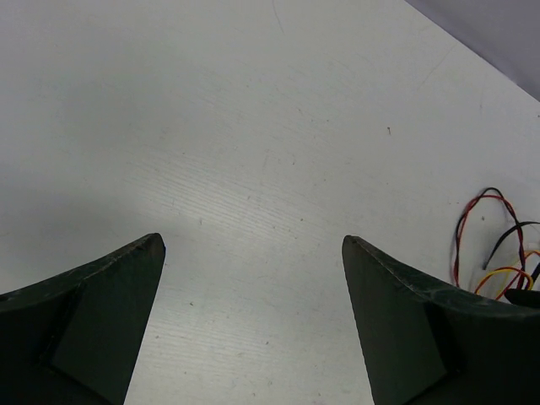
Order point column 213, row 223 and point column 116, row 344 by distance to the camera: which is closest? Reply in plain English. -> Should be point column 116, row 344.
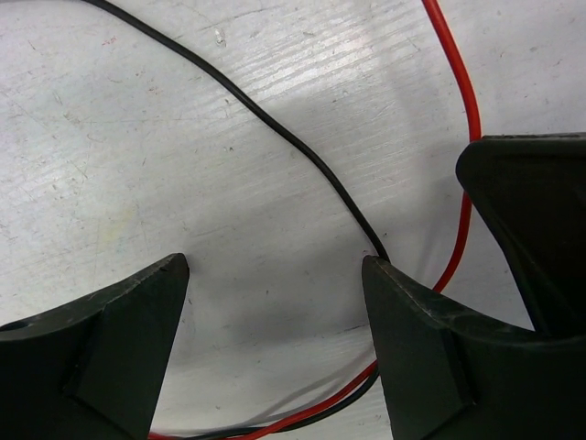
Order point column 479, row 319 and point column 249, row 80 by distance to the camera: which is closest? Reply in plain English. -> Should be point column 479, row 319.
